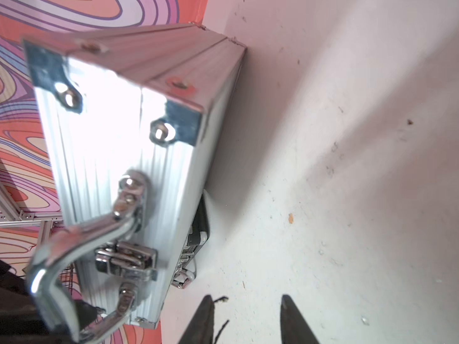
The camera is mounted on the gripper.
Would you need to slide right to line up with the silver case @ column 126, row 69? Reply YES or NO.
NO
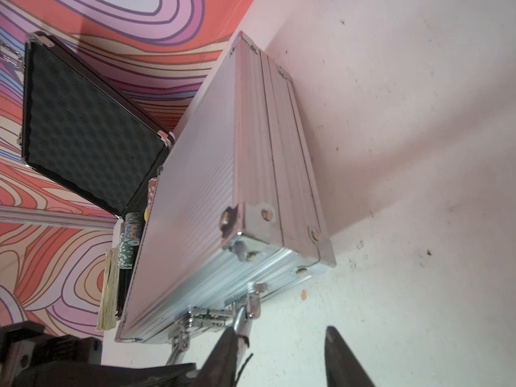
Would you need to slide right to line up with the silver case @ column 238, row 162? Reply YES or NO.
NO
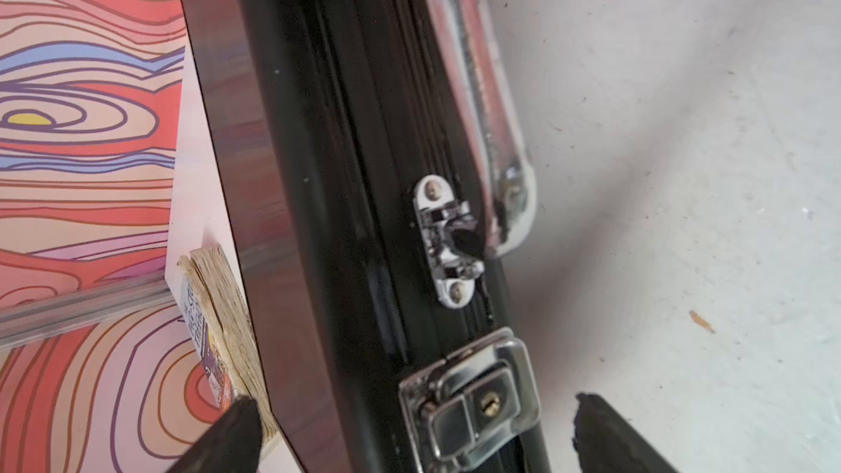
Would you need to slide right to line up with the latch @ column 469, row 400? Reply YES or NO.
YES
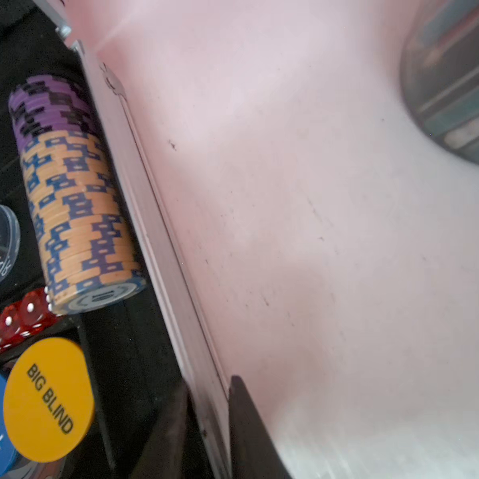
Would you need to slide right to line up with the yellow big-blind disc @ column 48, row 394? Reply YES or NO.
NO
